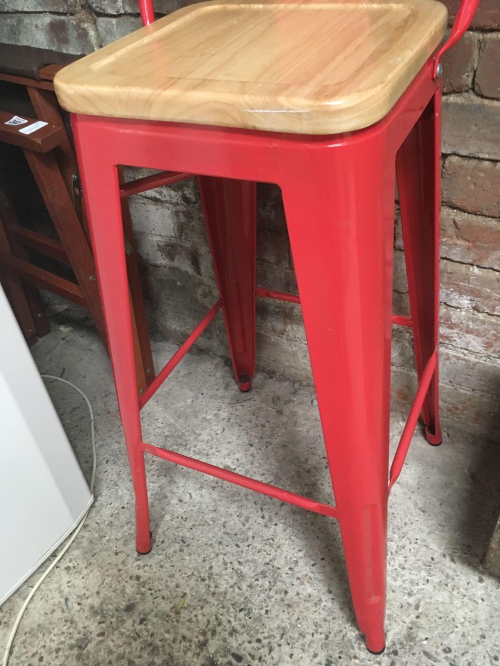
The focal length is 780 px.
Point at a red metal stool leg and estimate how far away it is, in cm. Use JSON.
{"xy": [349, 340], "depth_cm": 103.5}
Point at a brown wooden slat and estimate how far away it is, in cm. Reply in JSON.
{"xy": [68, 230], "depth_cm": 169.3}
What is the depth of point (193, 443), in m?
1.79
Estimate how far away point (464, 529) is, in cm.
151.9
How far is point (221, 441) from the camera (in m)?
1.78
